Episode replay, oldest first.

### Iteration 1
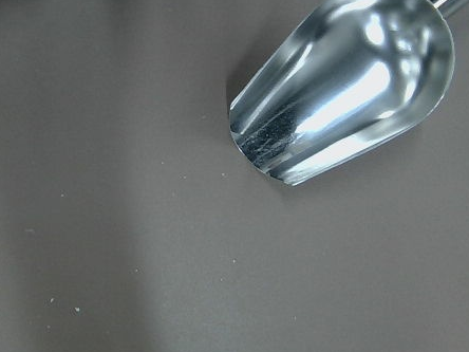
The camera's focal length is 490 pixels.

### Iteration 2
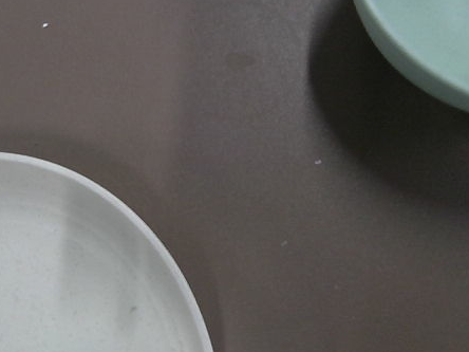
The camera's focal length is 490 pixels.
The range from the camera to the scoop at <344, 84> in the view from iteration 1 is 324 mm.
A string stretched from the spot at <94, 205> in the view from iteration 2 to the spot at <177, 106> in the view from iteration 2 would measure 57 mm.
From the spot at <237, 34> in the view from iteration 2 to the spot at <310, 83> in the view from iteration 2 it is 41 mm.
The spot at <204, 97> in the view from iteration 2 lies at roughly 216 mm from the camera.
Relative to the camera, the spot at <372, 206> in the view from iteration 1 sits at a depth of 360 mm.
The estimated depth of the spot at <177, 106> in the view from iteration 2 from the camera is 216 mm.
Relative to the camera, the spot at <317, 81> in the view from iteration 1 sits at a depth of 323 mm.
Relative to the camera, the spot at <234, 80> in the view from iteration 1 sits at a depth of 340 mm.
